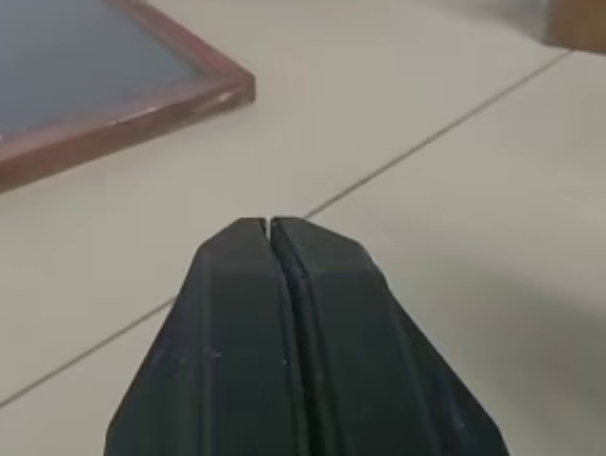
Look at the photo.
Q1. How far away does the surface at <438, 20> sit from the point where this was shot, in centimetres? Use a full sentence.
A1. By my estimate, the surface at <438, 20> is 49.7 centimeters from the camera.

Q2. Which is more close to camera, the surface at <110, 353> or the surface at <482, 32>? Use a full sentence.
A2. Of the surface at <110, 353> and the surface at <482, 32>, the one in front from the camera's view is the surface at <110, 353>.

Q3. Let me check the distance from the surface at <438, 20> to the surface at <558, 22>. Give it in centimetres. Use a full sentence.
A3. Measured point to point, the surface at <438, 20> and the surface at <558, 22> are 6.6 centimeters apart.

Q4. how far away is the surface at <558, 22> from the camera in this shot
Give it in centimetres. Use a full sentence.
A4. The depth of the surface at <558, 22> is 47.4 centimeters.

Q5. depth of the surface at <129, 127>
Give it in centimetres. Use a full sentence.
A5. The camera sees the surface at <129, 127> at a depth of 37.8 centimeters.

